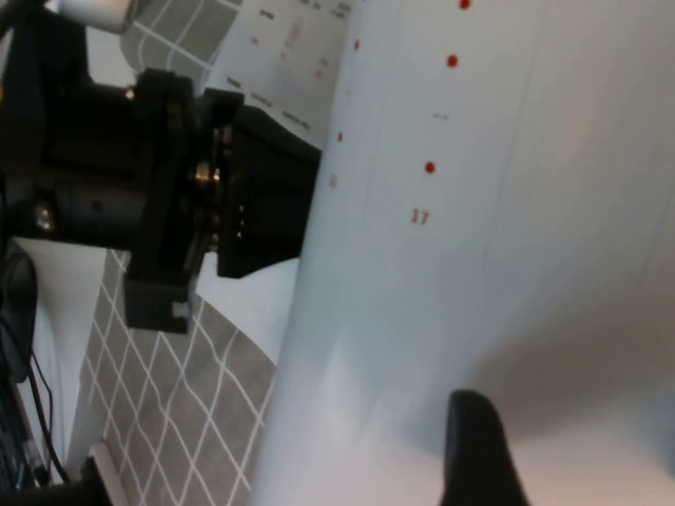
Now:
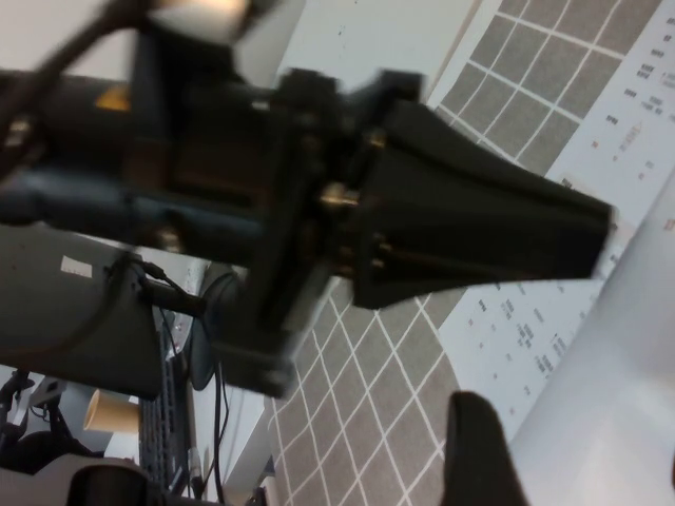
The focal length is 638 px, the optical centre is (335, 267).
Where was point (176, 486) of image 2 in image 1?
[23, 484]
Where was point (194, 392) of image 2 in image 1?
[18, 385]
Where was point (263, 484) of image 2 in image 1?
[90, 454]
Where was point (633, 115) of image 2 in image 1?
[290, 10]
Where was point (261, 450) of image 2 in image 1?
[90, 421]
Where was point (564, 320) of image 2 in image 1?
hidden
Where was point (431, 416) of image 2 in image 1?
[208, 341]
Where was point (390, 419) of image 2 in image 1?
[179, 354]
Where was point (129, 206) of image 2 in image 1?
moved
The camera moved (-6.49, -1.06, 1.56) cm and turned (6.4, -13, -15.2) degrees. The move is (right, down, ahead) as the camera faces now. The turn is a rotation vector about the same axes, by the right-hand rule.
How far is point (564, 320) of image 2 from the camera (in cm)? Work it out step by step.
Same point in image 1: hidden, so can't triangulate
Depth ~ 31.9 cm
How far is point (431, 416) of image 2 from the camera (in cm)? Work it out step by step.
Same point in image 1: (208, 341)
Lens distortion: small
Without the rotation = (208, 341) rotated by (-6.4, 13, 15.2) degrees = (328, 394)
Parallax in x = 328 - 431 = -103 px
Pixels from centre = 328 - 335 = -7 px
Depth = (focal length * move right - pixels from centre * move ahead) / parallax = (638 * (-6.49) - (-7) * 1.56) / (-103) = (-4140.62 - (-10.92)) / (-103) = -4129.7 / (-103) = 40.1 cm
